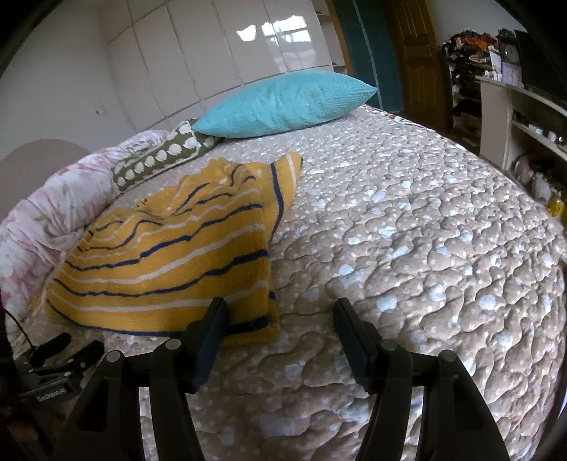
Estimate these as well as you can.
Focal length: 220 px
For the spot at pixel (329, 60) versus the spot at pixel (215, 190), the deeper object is the spot at pixel (329, 60).
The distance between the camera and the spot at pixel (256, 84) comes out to 0.452 m.
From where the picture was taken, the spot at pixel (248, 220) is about 0.150 m away.
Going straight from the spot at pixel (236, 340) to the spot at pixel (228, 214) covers 0.092 m.
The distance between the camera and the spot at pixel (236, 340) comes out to 0.114 m.
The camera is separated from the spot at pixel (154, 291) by 0.150 m.
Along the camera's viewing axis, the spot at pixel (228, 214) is 0.161 m out.
